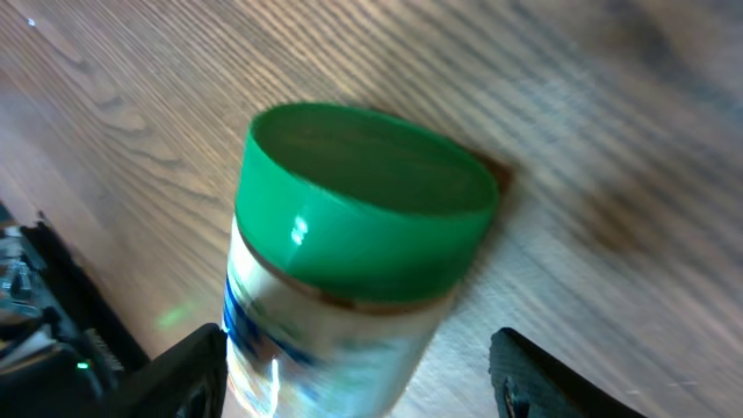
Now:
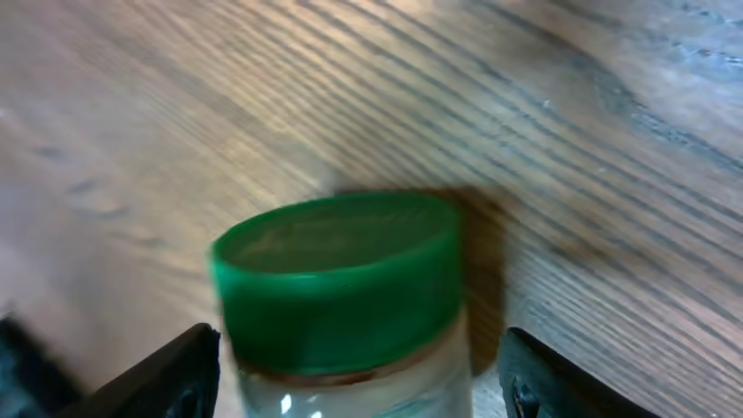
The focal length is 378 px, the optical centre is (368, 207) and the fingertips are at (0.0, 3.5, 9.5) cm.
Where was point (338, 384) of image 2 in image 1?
[320, 299]
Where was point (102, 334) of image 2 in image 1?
[122, 248]
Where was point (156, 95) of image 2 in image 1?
[185, 13]
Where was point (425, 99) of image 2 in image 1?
[449, 35]
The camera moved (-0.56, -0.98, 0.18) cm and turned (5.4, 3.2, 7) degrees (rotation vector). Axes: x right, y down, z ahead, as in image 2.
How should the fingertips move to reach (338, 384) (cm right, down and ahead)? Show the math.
In image 1: (320, 299)
Lens distortion: small
Without the rotation = (320, 299) rotated by (-5.4, -3.2, -7) degrees = (311, 345)
Shift in y = 345 - 384 = -39 px
Pixels from centre = 345 - 207 = 138 px
Depth = (focal length * move down - pixels from centre * move ahead) / shift = (378 * (-0.98) - 138 * 0.18) / (-39) = (-370.44 - 24.84) / (-39) = -395.28 / (-39) = 10.1 cm
Right of the camera = (x - centre x) * depth / focal length = (338 - 368) * 10.1 / 378 = -0.8 cm
Down from the camera = (y - centre y) * depth / focal length = (384 - 207) * 10.1 / 378 = 4.7 cm
From the fingertips = (right, down, depth) - fingertips = (-0.8, 4.7, 10.1) - (0.0, 3.5, 9.5) = (-0.8, 1.2, 0.6) cm
Between the fingers? maybe
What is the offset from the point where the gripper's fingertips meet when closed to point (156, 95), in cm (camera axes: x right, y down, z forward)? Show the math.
In image 1: (185, 13)
Lens distortion: small
Without the rotation = (185, 13) rotated by (-5.4, -3.2, -7) degrees = (146, 75)
Shift in y = 75 - 95 = -20 px
Pixels from centre = 75 - 207 = -132 px
Depth = (focal length * move down - pixels from centre * move ahead) / shift = (378 * (-0.98) - (-132) * 0.18) / (-20) = (-370.44 - (-23.76)) / (-20) = -346.68 / (-20) = 17.3 cm
Right of the camera = (x - centre x) * depth / focal length = (156 - 368) * 17.3 / 378 = -9.7 cm
Down from the camera = (y - centre y) * depth / focal length = (95 - 207) * 17.3 / 378 = -5.1 cm
From the fingertips = (right, down, depth) - fingertips = (-9.7, -5.1, 17.3) - (0.0, 3.5, 9.5) = (-9.7, -8.6, 7.8) cm
Between the fingers? no
